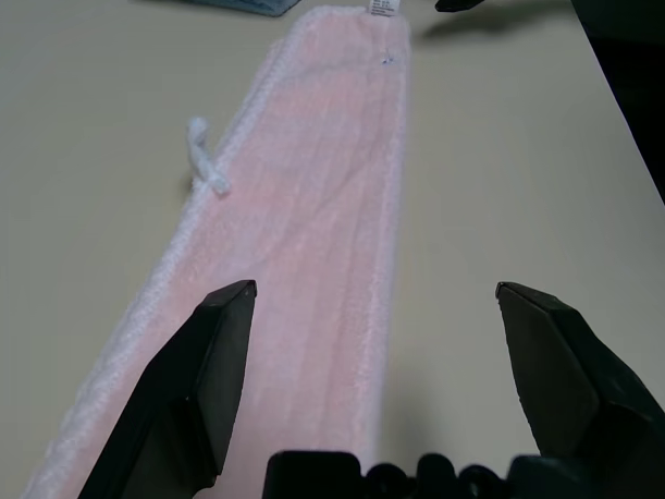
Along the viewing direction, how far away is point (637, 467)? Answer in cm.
6.7cm
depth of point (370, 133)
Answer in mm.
288mm
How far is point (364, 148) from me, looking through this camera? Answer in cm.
27.5cm
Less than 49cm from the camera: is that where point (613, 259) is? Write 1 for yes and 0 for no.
1
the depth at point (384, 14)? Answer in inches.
15.6in
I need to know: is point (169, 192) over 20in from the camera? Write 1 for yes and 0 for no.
0
